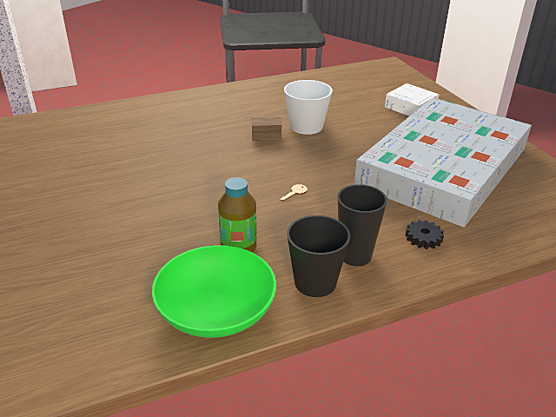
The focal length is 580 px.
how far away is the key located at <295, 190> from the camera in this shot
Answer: 94.4 cm
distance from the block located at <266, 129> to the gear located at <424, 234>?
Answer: 38.0 cm
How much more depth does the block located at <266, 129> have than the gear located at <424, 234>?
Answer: 23.5 cm
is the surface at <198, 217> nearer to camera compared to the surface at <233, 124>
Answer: Yes
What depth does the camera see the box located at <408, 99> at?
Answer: 116.8 cm
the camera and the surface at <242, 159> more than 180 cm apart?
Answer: No
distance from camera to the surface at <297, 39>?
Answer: 246.1 cm
